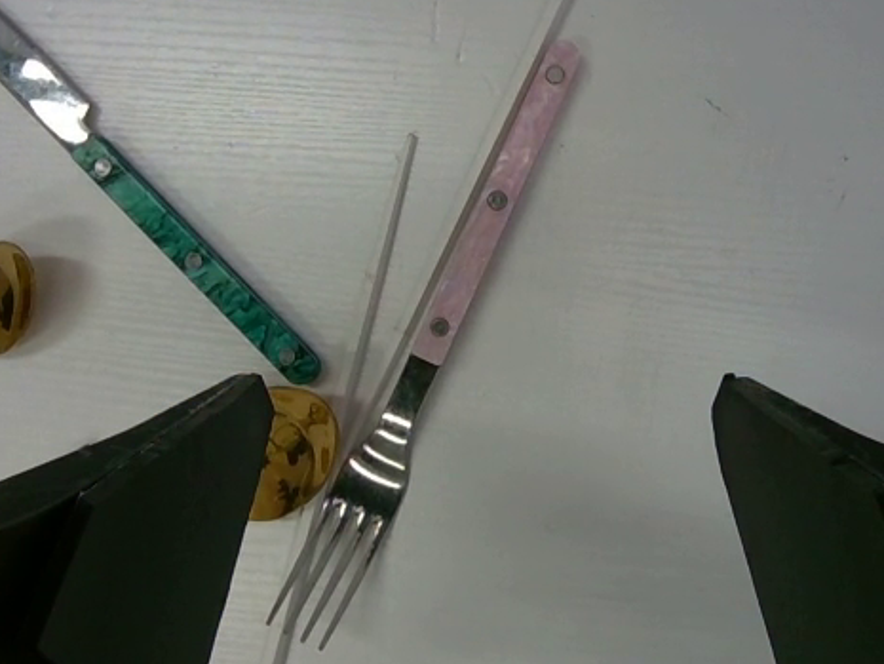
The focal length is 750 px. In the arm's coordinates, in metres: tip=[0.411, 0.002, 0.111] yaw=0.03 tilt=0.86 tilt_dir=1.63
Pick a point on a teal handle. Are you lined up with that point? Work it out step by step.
Teal handle: pixel (105, 166)
Going straight down, the gripper lands at: (505, 350)
Error right in the picture ≈ -0.138 m
Error up in the picture ≈ 0.065 m
Picture right, in the arm's axes = (cos(yaw), sin(yaw)) = (cos(0.03), sin(0.03)) = (1.000, 0.030)
Picture up, in the arm's axes = (-sin(yaw), cos(yaw)) = (-0.030, 1.000)
Move = error right × picture right + error up × picture up = -0.138 × (1.000, 0.030) + 0.065 × (-0.030, 1.000) = (-0.140, 0.061) m
Goal = tip + move = (0.411, 0.002) + (-0.140, 0.061) = (0.271, 0.063) m
Distance to move = √((-0.140)² + 0.061²) = 0.153 m
Lined up (within 0.02 m)? 0.153 ≥ 0.02, so no
